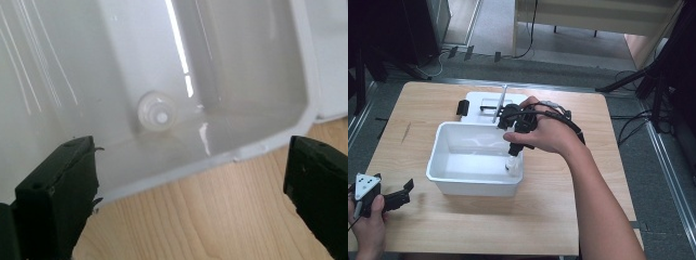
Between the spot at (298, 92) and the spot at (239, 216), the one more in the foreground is the spot at (298, 92).
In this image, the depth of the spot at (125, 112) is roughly 253 millimetres.
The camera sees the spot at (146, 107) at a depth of 254 millimetres.
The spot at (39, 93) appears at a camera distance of 240 millimetres.
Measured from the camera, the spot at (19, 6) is 230 millimetres away.
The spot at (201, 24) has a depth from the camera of 251 millimetres.
